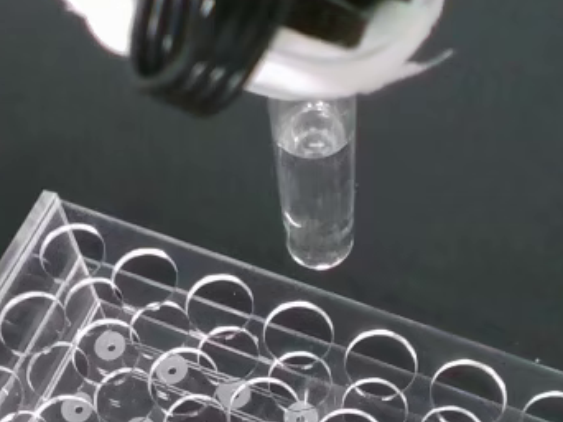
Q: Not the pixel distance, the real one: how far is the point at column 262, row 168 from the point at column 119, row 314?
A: roughly 87 millimeters
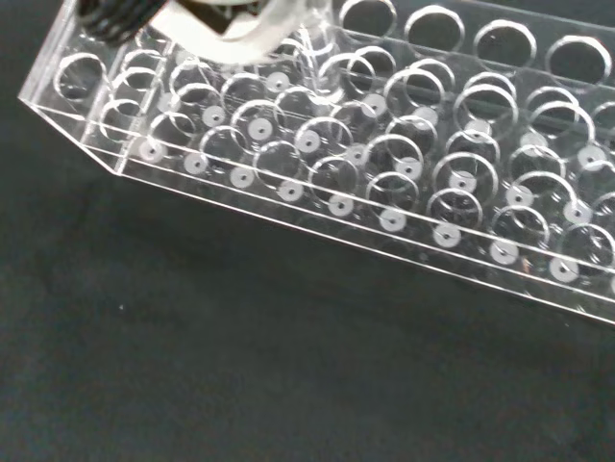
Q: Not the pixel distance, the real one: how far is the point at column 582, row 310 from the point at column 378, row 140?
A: roughly 111 millimeters
